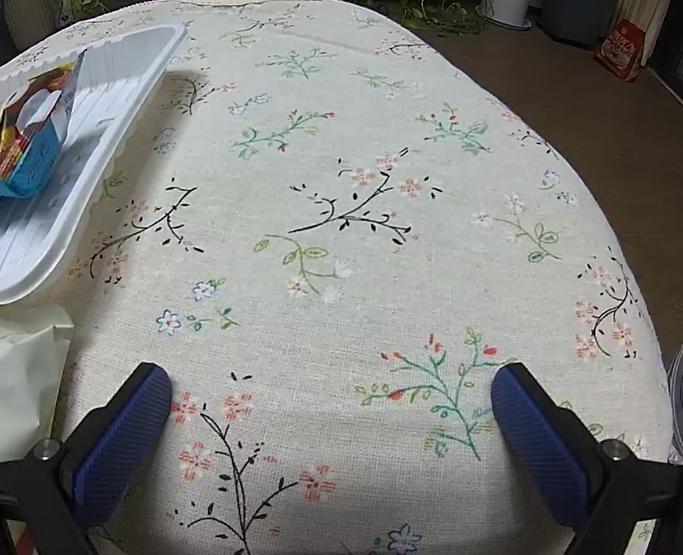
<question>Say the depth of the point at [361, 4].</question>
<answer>142.9 cm.</answer>
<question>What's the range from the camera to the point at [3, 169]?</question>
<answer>10.4 cm.</answer>
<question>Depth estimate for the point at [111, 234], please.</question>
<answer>13.6 cm.</answer>
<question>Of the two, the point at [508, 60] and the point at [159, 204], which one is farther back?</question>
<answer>The point at [508, 60].</answer>
